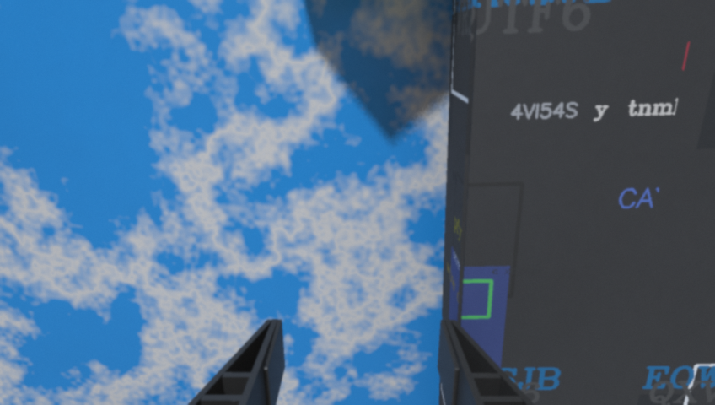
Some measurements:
### Tell me the distance from the viewpoint to the book at [584, 197].
[A] 11.7 centimetres [B] 37.1 centimetres [C] 20.8 centimetres
[A] 11.7 centimetres

### Tell me the distance from the viewpoint to the point at [438, 320].
[A] 16.5 centimetres [B] 10.5 centimetres [C] 6.7 centimetres [D] 25.8 centimetres
[A] 16.5 centimetres

### Tell me the distance from the viewpoint to the point at [349, 384].
[A] 9.1 centimetres [B] 17.6 centimetres [C] 34.1 centimetres
[B] 17.6 centimetres

### Tell me the distance from the viewpoint to the point at [346, 14].
[A] 12.9 centimetres [B] 7.6 centimetres
[A] 12.9 centimetres

